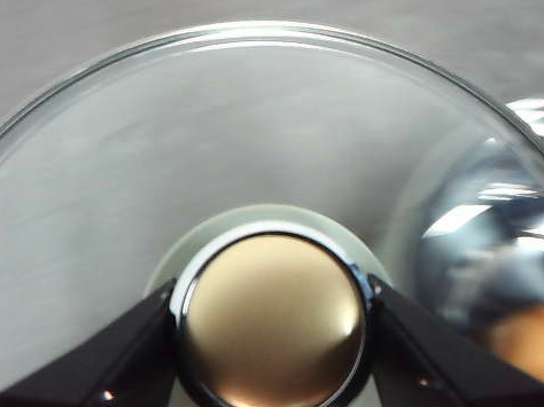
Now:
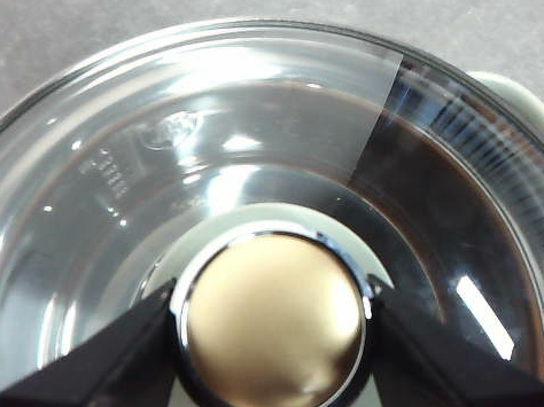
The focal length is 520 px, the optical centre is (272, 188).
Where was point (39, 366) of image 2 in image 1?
on the gripper
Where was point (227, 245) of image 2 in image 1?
moved
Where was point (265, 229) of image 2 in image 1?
moved
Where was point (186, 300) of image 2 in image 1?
moved
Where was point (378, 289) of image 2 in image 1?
moved
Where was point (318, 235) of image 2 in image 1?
moved
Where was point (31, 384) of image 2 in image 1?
on the gripper
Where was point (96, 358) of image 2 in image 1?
on the gripper
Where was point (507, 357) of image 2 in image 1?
on the gripper
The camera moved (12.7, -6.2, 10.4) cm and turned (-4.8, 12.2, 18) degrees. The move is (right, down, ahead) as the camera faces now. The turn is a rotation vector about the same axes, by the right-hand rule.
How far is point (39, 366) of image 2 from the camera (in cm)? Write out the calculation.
In image 1: it moves with the camera, so can't triangulate
Estimated depth ≈ 8.7 cm
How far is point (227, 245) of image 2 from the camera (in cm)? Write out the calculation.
In image 1: it moved, so can't triangulate
Estimated depth ≈ 12.8 cm
